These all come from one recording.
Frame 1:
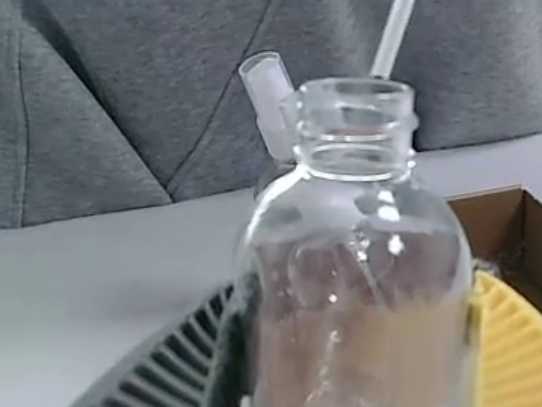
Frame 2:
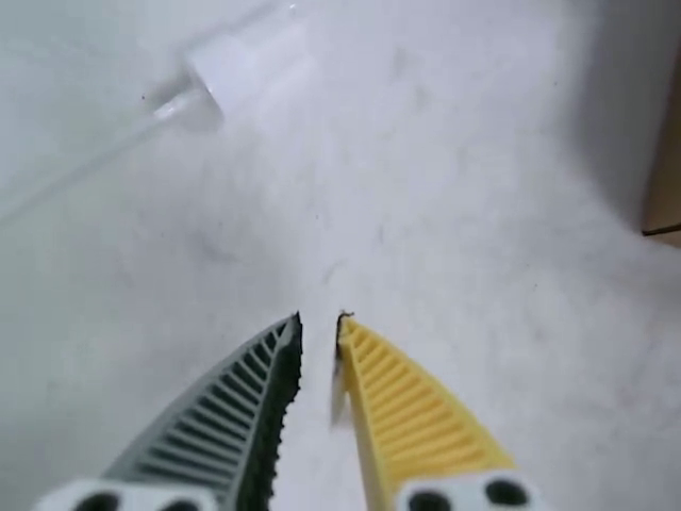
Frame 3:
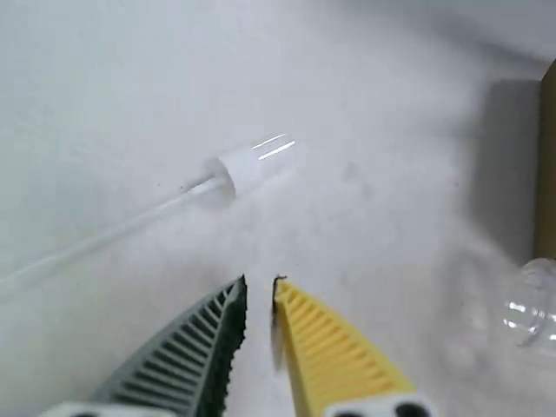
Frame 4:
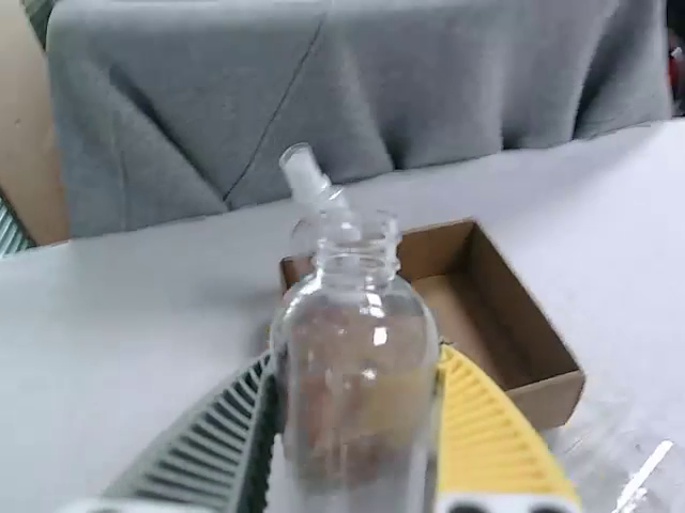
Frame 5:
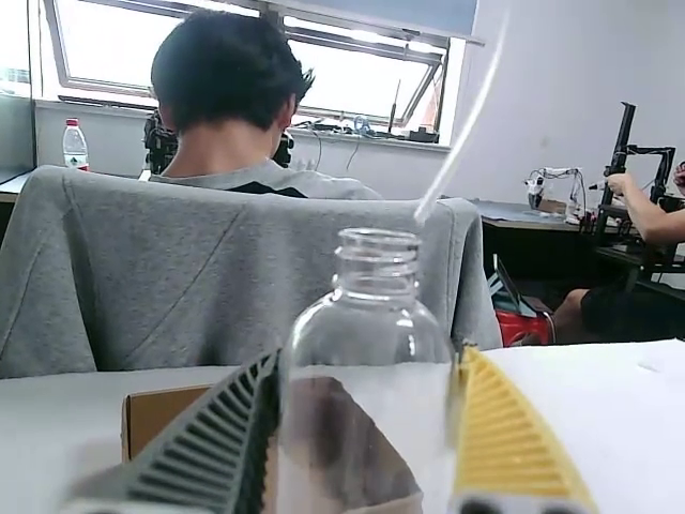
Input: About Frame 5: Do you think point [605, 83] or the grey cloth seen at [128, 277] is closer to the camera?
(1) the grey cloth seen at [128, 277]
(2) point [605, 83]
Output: 1
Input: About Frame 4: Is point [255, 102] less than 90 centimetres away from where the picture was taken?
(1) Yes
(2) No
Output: 1
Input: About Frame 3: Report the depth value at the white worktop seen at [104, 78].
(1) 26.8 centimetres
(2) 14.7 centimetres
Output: 1
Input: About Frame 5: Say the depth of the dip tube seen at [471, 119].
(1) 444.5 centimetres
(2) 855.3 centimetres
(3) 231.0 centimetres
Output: 3
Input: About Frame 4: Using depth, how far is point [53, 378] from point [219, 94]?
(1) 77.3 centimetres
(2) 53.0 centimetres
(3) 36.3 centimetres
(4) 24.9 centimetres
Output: 4
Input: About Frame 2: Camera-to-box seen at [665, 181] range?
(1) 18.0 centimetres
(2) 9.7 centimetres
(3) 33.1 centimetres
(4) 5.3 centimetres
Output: 1
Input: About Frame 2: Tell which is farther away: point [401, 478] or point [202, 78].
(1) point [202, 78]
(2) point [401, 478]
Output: 1
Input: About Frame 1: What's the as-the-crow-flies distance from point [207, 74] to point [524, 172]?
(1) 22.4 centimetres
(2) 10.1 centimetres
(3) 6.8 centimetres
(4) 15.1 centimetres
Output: 1
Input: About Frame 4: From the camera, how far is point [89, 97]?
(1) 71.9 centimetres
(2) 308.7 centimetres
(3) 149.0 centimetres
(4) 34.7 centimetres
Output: 4
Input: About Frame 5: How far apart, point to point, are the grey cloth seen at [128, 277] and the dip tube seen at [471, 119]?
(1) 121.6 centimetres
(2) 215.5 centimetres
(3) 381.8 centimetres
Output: 2
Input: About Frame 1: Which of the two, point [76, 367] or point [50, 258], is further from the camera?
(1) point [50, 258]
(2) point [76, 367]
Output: 1
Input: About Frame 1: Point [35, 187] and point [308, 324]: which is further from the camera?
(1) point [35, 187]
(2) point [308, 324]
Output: 1
